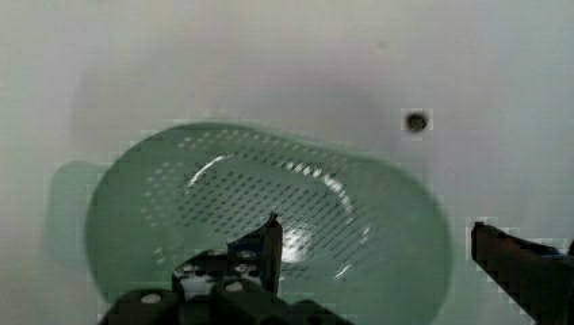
Question: If I'm looking through this camera, how far away is the spot at pixel x=230, y=302?
a) 20.4 cm
b) 89.8 cm
c) 42.8 cm
d) 9.7 cm
Answer: d) 9.7 cm

Question: Depth reading at the spot at pixel x=516, y=244?
a) 14.3 cm
b) 21.3 cm
Answer: a) 14.3 cm

Question: Could you estimate how far the spot at pixel x=267, y=287 is from the camera?
a) 18.1 cm
b) 28.0 cm
c) 11.7 cm
Answer: c) 11.7 cm

Question: I'm checking: the spot at pixel x=497, y=248 further than 20 cm from the camera?
a) Yes
b) No
Answer: b) No

Question: Please compare the spot at pixel x=508, y=247 and the spot at pixel x=267, y=270 and say which is nearer to the camera.
a) the spot at pixel x=267, y=270
b) the spot at pixel x=508, y=247
Answer: a) the spot at pixel x=267, y=270

